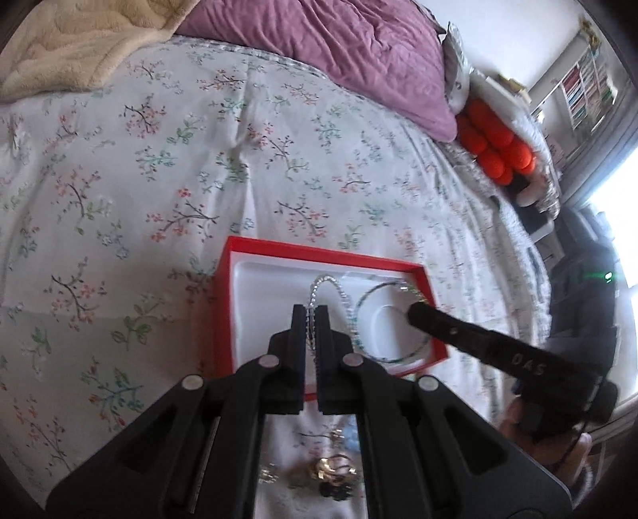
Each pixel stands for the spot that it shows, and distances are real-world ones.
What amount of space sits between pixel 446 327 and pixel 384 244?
152mm

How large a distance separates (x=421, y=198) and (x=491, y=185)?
0.58 m

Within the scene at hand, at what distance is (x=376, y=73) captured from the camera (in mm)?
449

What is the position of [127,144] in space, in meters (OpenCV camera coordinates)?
(-0.183, -0.108, 0.179)

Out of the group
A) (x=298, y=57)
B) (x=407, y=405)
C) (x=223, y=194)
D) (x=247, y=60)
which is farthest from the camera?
(x=298, y=57)

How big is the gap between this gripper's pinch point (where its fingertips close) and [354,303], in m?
0.06

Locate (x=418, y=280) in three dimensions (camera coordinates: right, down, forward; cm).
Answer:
(10.4, 2.7, 21.4)

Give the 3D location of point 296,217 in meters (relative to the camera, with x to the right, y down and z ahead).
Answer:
(-0.012, -0.033, 0.233)

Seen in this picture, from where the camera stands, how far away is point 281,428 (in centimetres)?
13.9

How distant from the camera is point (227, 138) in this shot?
0.764 ft

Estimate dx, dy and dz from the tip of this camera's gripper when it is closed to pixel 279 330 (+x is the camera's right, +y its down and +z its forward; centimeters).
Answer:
(-1.8, 1.3, 1.5)

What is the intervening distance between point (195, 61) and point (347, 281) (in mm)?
334

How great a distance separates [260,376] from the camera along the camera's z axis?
0.07 metres

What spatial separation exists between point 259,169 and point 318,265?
0.422 ft

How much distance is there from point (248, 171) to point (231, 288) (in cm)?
14.9

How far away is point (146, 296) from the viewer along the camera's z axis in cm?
13.6

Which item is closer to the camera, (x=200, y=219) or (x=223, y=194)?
(x=200, y=219)

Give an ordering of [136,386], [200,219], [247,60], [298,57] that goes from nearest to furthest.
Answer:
1. [136,386]
2. [200,219]
3. [247,60]
4. [298,57]

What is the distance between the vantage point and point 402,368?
0.16 m

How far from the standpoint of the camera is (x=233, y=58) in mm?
267

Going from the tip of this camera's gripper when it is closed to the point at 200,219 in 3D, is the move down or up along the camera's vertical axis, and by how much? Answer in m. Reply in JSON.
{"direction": "up", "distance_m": 0.060}

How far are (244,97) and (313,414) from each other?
326 millimetres

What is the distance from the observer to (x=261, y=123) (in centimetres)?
24.7

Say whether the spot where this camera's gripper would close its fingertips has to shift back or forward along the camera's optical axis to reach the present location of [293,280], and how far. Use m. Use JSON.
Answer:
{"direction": "forward", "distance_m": 0.032}

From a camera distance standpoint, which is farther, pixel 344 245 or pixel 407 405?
pixel 344 245

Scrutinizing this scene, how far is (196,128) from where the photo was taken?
0.22 m

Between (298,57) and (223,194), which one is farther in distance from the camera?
(298,57)
